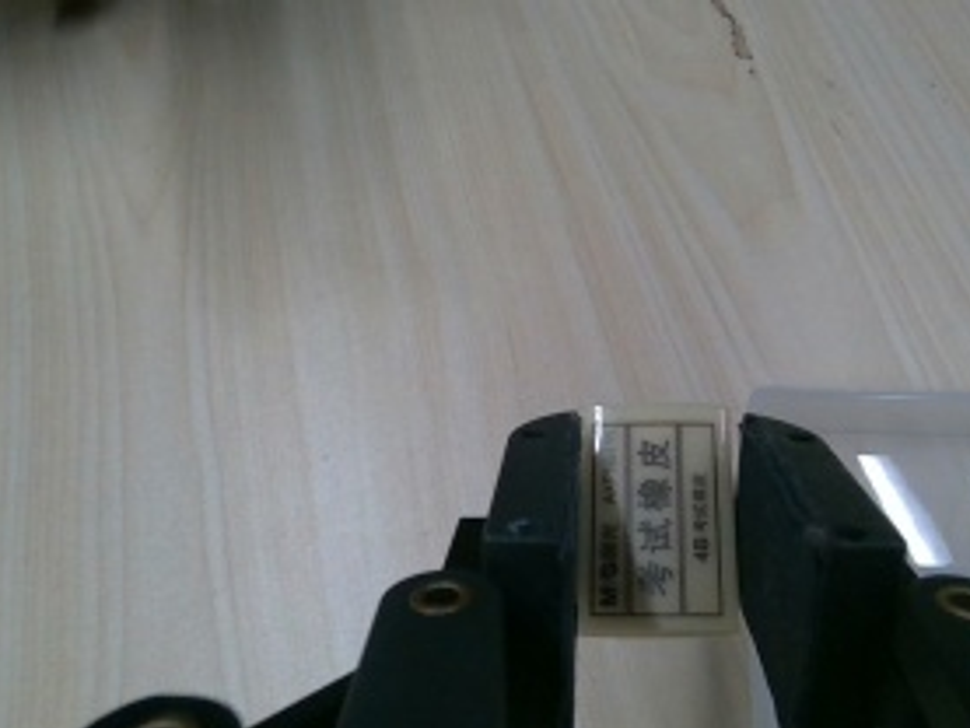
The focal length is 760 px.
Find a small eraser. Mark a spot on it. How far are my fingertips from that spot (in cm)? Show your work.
Where the fingertips would meet: at (644, 464), depth ~ 11.2 cm
Small eraser: at (660, 586), depth ~ 8.8 cm
Ahead = object depth - fingertip depth = 8.8 - 11.2 = -2.4 cm
Right of the fingertips ~ 0.0 cm
Down from the fingertips ~ 1.3 cm
Total distance = sqrt(ahead**2 + right**2 + down**2) = sqrt((-2.4)**2 + 0.0**2 + 1.3**2) = 2.7 cm
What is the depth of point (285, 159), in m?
0.235
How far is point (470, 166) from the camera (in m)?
0.233
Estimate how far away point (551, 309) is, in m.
0.211
